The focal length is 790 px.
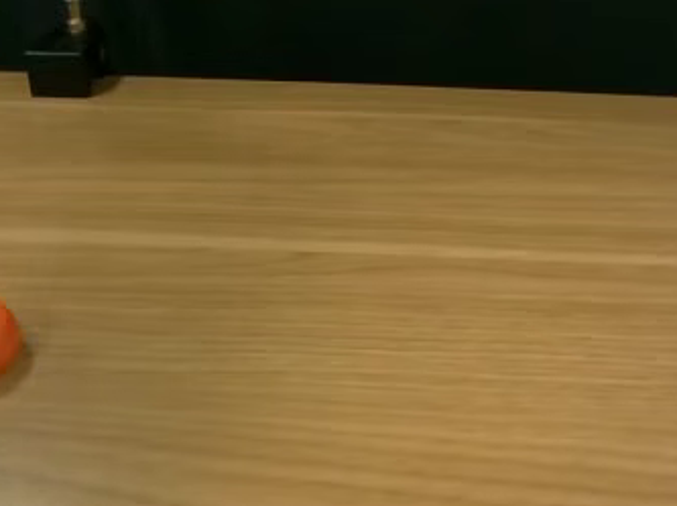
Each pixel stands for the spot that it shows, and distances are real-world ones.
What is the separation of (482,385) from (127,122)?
0.325 meters

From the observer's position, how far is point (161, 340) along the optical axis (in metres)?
0.353

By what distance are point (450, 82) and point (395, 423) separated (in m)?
0.460

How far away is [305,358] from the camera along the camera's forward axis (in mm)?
347

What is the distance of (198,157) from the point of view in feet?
1.644

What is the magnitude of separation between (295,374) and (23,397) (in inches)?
4.40

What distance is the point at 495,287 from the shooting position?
0.393 metres

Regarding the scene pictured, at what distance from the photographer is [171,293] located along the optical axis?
382mm

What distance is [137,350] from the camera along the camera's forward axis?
1.139 ft

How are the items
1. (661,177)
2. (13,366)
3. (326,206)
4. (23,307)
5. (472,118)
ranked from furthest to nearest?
(472,118)
(661,177)
(326,206)
(23,307)
(13,366)

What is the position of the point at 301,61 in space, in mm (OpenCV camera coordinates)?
(-33, -174, 713)

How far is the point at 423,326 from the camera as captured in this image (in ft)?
1.203

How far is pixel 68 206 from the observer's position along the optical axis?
1.463 feet

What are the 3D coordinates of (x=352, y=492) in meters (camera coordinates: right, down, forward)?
(0.005, 0.086, 0.287)

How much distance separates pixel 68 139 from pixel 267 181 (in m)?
0.146

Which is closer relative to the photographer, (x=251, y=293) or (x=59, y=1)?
(x=251, y=293)

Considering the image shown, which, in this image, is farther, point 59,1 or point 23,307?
point 59,1

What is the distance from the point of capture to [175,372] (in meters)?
0.337

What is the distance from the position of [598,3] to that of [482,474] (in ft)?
1.625

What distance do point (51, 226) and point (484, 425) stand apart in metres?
0.256

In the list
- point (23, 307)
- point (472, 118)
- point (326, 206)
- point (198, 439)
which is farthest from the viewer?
point (472, 118)

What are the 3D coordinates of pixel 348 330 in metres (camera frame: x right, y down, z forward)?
(0.004, 0.035, 0.364)

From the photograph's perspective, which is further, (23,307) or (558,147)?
(558,147)
